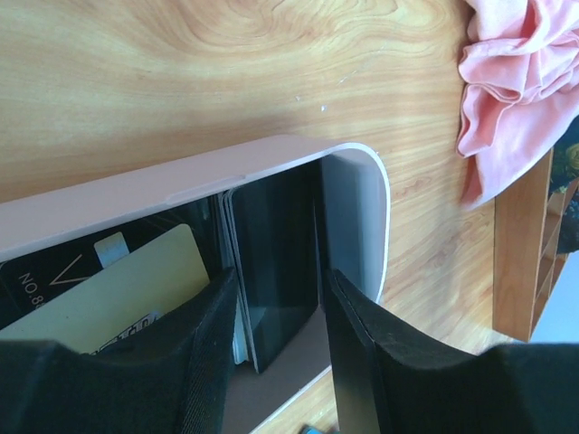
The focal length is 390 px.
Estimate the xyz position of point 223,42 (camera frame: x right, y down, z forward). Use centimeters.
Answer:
(-2.5, -6.5, 14.7)

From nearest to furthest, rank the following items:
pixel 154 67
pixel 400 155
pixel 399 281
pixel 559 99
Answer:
pixel 154 67 < pixel 400 155 < pixel 399 281 < pixel 559 99

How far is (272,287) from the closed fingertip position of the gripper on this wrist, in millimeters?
17

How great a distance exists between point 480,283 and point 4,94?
19.99 inches

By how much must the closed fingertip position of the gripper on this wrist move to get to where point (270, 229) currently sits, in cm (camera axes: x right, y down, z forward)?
(-0.6, -1.5, 0.6)

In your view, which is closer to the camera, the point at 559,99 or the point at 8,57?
the point at 8,57

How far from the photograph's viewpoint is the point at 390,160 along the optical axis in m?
0.255

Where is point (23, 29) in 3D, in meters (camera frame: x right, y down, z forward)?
(-0.070, -0.050, 0.102)

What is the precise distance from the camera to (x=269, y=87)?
6.59 inches

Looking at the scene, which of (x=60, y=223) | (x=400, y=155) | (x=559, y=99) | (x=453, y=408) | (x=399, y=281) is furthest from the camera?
(x=559, y=99)

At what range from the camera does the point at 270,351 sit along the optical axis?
16.9cm

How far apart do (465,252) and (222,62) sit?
0.352 metres

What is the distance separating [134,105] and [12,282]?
0.064 meters

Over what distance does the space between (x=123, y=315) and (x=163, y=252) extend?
0.023 m

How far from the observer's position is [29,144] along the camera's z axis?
0.109 meters

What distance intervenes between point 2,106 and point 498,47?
0.302m

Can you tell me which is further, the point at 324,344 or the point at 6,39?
the point at 324,344

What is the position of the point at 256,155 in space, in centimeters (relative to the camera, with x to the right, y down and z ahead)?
(-1.2, -2.1, 13.8)

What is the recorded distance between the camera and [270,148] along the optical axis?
0.148 meters

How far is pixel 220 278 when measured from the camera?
0.121 metres

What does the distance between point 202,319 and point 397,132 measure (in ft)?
0.663

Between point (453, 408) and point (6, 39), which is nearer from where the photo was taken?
point (453, 408)

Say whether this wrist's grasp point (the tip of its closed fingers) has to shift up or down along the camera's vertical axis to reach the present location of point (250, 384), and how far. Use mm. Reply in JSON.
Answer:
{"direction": "down", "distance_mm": 49}

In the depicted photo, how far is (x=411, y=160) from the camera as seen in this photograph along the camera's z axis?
0.276 meters

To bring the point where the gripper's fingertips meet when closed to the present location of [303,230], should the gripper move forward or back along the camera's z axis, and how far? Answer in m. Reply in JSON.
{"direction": "forward", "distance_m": 0.024}

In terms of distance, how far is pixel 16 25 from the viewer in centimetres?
10.1

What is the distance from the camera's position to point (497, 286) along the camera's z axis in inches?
20.64
